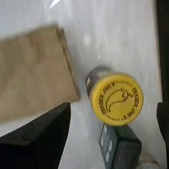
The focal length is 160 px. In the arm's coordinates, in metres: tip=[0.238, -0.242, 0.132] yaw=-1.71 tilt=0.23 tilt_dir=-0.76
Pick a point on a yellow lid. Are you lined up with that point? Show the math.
Yellow lid: pixel (117, 99)
Going straight down, the gripper lands at: (106, 96)
Offset right in the picture ≈ 0.012 m
Offset up in the picture ≈ -0.004 m
Picture right, in the arm's axes = (cos(yaw), sin(yaw)) = (cos(-1.71), sin(-1.71)) = (-0.139, -0.990)
Picture up, in the arm's axes = (-sin(yaw), cos(yaw)) = (0.990, -0.139)
Move = offset right * picture right + offset up * picture up = 0.012 * (-0.139, -0.990) + (-0.004) * (0.990, -0.139) = (-0.006, -0.011) m
Target = tip + move = (0.238, -0.242) + (-0.006, -0.011) = (0.232, -0.253) m
Distance to move = sqrt((-0.006)^2 + (-0.011)^2) = 0.013 m
Lined up (within 0.02 m)? 0.013 < 0.02, so yes
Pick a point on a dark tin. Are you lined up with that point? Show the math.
Dark tin: pixel (120, 145)
Going straight down, the gripper lands at: (106, 96)
Offset right in the picture ≈ 0.022 m
Offset up in the picture ≈ -0.069 m
Picture right, in the arm's axes = (cos(yaw), sin(yaw)) = (cos(-1.71), sin(-1.71)) = (-0.139, -0.990)
Picture up, in the arm's axes = (-sin(yaw), cos(yaw)) = (0.990, -0.139)
Move = offset right * picture right + offset up * picture up = 0.022 * (-0.139, -0.990) + (-0.069) * (0.990, -0.139) = (-0.071, -0.012) m
Target = tip + move = (0.238, -0.242) + (-0.071, -0.012) = (0.167, -0.254) m
Distance to move = sqrt((-0.071)^2 + (-0.012)^2) = 0.072 m
Lined up (within 0.02 m)? 0.072 >= 0.02, so no
